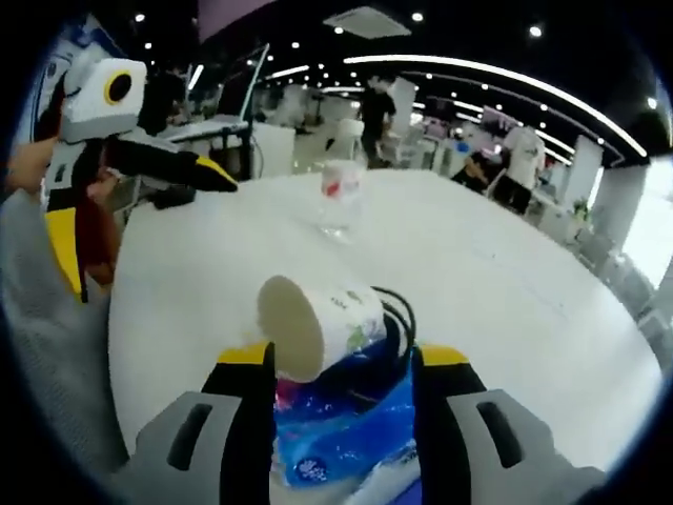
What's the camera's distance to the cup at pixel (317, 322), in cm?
11.8 centimetres from the camera.
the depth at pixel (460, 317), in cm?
About 23.8 centimetres.
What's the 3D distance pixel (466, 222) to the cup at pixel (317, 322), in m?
Around 0.529 metres, point to point.
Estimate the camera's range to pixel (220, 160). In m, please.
Somewhere near 1.408 metres.
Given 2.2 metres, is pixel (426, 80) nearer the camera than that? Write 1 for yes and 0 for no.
0
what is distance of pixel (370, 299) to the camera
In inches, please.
Maybe 6.5 inches.
